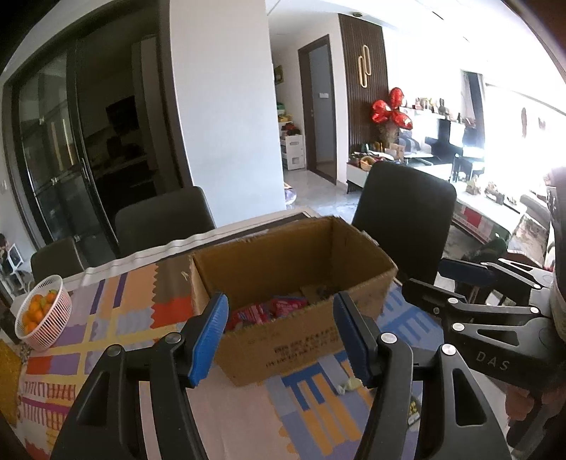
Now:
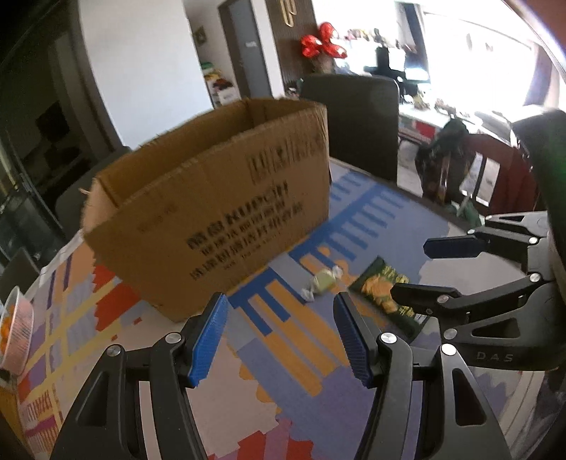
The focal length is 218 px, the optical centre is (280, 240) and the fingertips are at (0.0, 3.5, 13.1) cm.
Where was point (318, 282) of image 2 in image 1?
[350, 383]
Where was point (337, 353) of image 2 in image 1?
[348, 431]
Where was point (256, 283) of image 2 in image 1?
[305, 372]
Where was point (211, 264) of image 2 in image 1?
[282, 359]
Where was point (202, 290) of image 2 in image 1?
[268, 372]
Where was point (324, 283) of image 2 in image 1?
[354, 385]
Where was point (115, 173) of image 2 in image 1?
[210, 257]
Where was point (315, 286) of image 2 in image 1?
[347, 385]
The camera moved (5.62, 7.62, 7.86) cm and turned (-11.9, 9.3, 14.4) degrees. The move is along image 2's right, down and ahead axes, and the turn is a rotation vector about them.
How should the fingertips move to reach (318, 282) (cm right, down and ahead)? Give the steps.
Match in image 1: (350, 383)
Lens distortion: too large to triangulate
Depth by eye ≈ 21.6 cm
Right of the camera = (x - centre x) × depth / focal length = (318 - 280) × 21.6 / 218 = 3.8 cm
Down from the camera = (y - centre y) × depth / focal length = (282 - 240) × 21.6 / 218 = 4.2 cm
From the fingertips = (right, down, depth) - fingertips = (3.8, 4.2, 21.6) - (0.0, 3.5, 13.1) = (3.8, 0.7, 8.5) cm
If I closed now, would that point be between the fingertips? no
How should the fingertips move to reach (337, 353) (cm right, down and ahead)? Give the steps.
Match in image 1: (348, 431)
Lens distortion: too large to triangulate
Depth by eye ≈ 17.3 cm
Right of the camera ≈ 5.2 cm
Down from the camera ≈ 10.2 cm
From the fingertips = (right, down, depth) - fingertips = (5.2, 10.2, 17.3) - (0.0, 3.5, 13.1) = (5.2, 6.7, 4.2) cm
If I closed now, would that point be between the fingertips? no
